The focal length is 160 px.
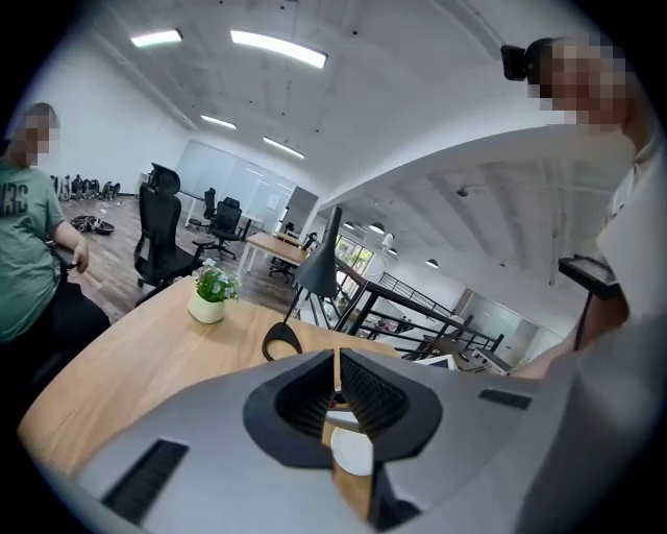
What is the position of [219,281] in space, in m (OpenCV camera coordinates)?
(-0.357, 0.038, 0.419)

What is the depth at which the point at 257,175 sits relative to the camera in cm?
411.6

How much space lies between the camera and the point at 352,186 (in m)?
2.655

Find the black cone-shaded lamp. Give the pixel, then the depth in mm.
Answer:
[318, 273], 419 mm

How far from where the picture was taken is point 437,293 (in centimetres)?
556.9

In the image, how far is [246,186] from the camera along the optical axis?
4073 millimetres

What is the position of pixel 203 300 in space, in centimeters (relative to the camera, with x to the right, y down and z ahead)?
(-40.4, 9.8, 39.5)

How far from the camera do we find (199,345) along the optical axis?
0.326m

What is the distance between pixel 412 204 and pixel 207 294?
4989 mm

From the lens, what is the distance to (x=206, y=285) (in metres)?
0.397

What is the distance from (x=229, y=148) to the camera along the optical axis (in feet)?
11.636

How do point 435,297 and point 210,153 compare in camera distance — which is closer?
point 210,153

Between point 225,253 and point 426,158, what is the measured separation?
3431mm

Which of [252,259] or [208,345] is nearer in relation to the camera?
[208,345]

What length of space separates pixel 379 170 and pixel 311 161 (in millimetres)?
3490

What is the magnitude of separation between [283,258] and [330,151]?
383.2 centimetres

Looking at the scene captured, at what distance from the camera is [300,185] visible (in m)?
4.614

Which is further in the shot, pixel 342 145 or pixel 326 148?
pixel 326 148
